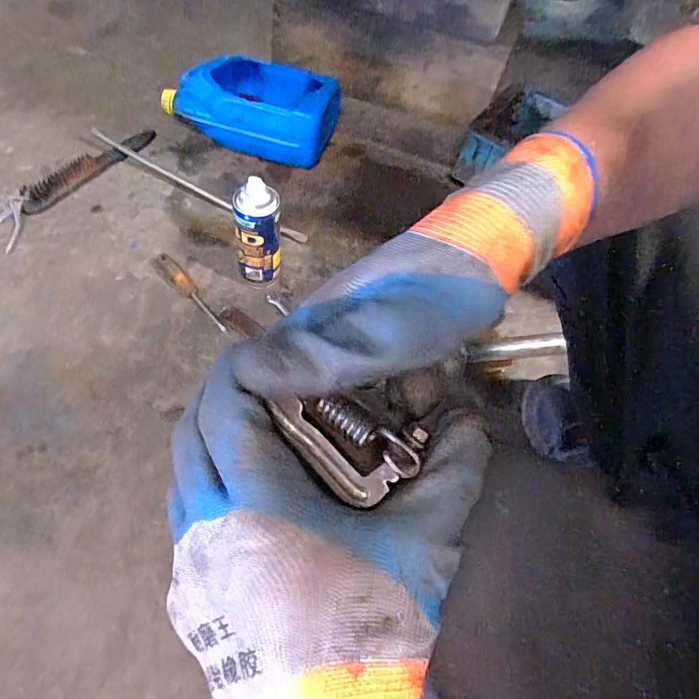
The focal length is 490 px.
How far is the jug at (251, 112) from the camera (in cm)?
95.4
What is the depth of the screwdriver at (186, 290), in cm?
75.7
